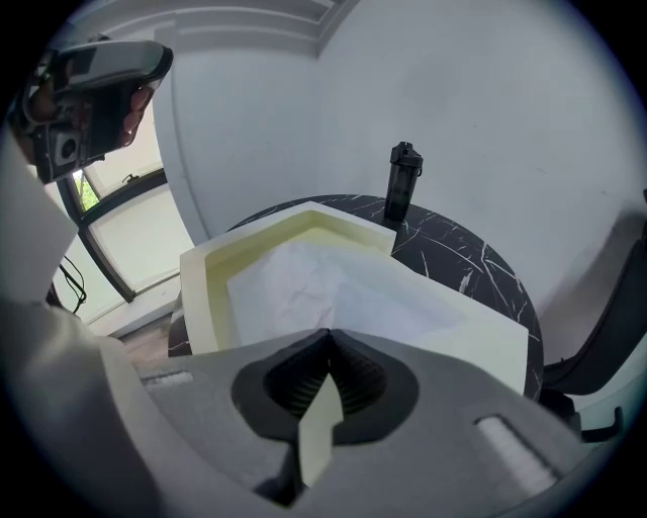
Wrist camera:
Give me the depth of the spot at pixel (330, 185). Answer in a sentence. In this image, the depth of the spot at pixel (330, 185) is roughly 112.3 centimeters.
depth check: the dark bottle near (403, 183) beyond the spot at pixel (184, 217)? no
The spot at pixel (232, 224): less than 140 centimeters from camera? yes
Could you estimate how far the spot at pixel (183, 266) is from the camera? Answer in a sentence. The spot at pixel (183, 266) is at a depth of 18.9 centimeters.
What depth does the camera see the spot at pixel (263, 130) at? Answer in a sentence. In this image, the depth of the spot at pixel (263, 130) is roughly 79.6 centimeters.
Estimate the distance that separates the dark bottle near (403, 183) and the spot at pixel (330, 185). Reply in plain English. Straight-line distance, the dark bottle near (403, 183) to the spot at pixel (330, 185): 85.9 centimeters.
